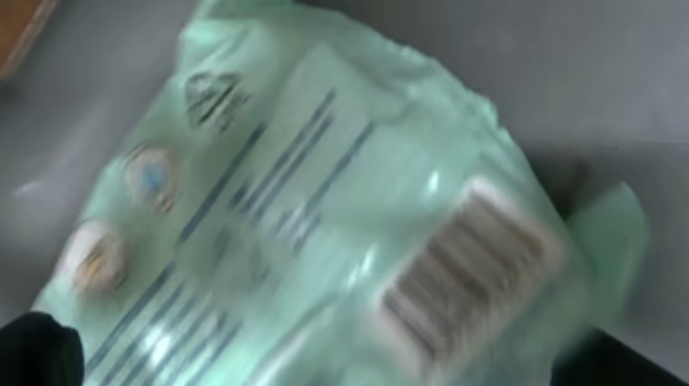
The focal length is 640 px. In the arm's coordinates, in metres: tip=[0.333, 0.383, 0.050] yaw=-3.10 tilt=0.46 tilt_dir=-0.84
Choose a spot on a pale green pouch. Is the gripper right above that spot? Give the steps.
Pale green pouch: pixel (326, 263)
Where the gripper would land: (303, 350)
Gap right in the image ≈ 0.003 m
Gap up in the image ≈ 0.013 m
Image right, in the arm's axes = (cos(yaw), sin(yaw)) = (cos(-3.10), sin(-3.10)) = (-0.999, -0.042)
Image up, in the arm's axes = (-sin(yaw), cos(yaw)) = (0.042, -0.999)
Move = gap right · image right + gap up · image up = 0.003 · (-0.999, -0.042) + 0.013 · (0.042, -0.999) = (-0.002, -0.013) m
New position = tip + move = (0.333, 0.383) + (-0.002, -0.013) = (0.331, 0.370) m
Length of the move = √((-0.002)² + (-0.013)²) = 0.013 m
Lined up (within 0.02 m)? 0.013 < 0.02, so yes
